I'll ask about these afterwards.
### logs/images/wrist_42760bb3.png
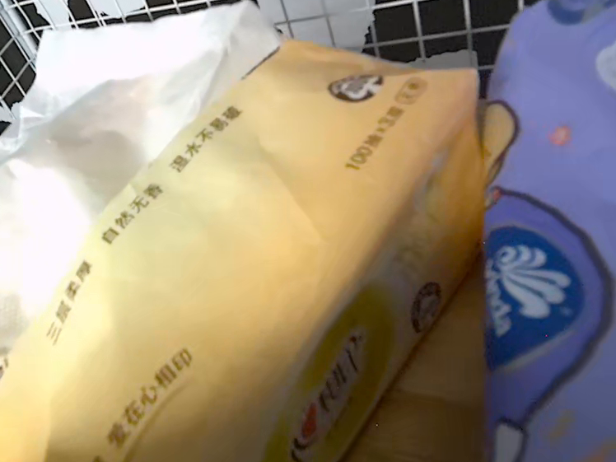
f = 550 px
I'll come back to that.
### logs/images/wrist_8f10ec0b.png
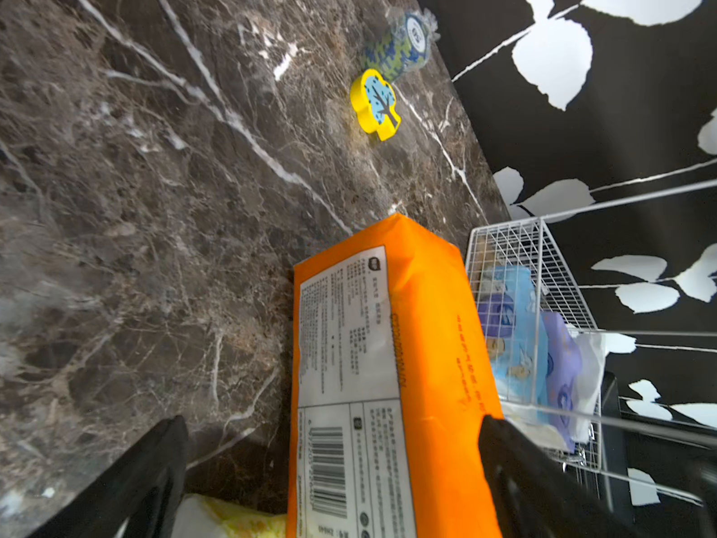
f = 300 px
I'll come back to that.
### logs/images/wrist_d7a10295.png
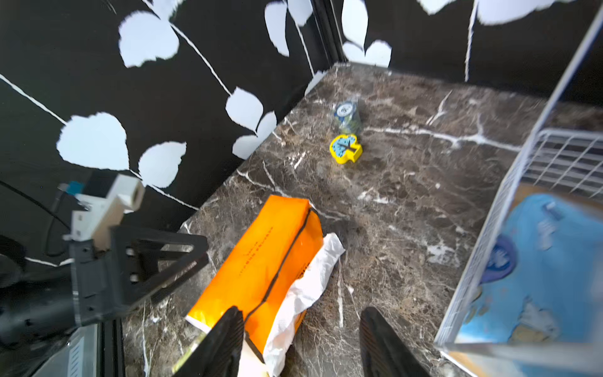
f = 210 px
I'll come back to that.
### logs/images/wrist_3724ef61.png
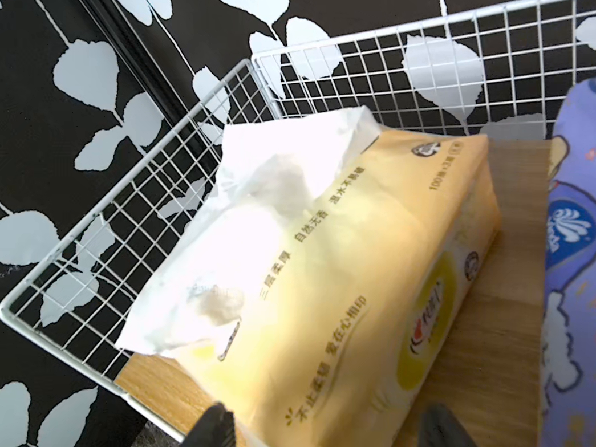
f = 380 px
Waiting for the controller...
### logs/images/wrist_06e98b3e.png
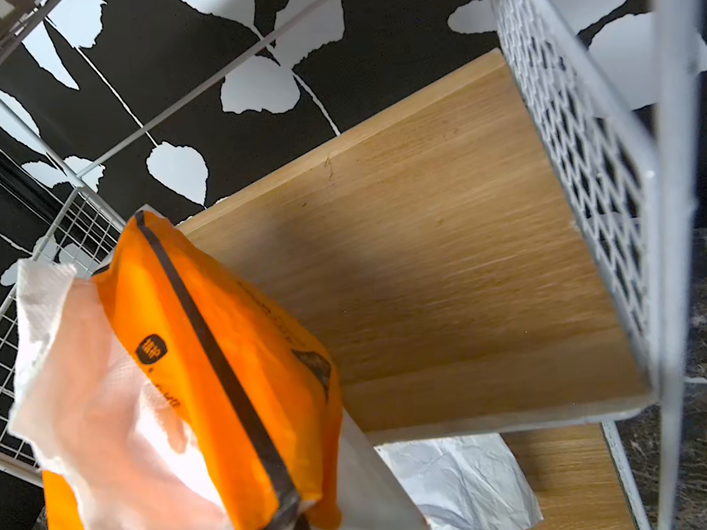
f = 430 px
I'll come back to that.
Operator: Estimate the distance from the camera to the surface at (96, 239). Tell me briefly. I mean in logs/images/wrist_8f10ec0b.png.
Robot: About 133 millimetres from the camera.
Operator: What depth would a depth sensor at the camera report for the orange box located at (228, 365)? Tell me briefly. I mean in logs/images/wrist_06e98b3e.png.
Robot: Maybe 91 millimetres.
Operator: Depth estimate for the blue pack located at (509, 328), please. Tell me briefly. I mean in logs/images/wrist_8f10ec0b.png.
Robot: Approximately 327 millimetres.
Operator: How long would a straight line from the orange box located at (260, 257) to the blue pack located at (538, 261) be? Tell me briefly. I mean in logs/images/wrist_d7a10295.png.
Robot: Somewhere around 234 millimetres.
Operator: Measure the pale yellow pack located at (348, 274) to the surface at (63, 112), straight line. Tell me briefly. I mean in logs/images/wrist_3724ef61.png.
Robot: Approximately 626 millimetres.
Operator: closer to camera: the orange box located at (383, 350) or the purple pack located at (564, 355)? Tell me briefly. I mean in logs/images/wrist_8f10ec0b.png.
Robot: That would be the orange box.
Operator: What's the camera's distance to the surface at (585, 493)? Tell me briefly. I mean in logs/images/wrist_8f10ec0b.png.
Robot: The camera is 70 millimetres from the surface at (585, 493).
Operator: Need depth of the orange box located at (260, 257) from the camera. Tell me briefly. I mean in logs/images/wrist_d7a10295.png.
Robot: About 217 millimetres from the camera.
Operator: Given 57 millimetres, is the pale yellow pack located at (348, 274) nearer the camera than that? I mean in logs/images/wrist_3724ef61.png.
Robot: no
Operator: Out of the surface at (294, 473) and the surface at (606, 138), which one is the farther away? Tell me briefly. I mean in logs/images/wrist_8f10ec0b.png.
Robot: the surface at (606, 138)
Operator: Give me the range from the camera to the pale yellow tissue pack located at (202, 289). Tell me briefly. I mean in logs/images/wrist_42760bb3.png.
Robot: 101 millimetres.
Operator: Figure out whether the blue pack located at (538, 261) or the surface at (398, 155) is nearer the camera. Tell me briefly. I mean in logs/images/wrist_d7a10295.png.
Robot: Going with the blue pack located at (538, 261).
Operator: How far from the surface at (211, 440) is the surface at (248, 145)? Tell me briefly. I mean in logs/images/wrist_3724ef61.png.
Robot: Estimated: 127 millimetres.
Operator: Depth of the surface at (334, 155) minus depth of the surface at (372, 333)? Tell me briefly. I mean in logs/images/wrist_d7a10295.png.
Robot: Around 287 millimetres, I think.
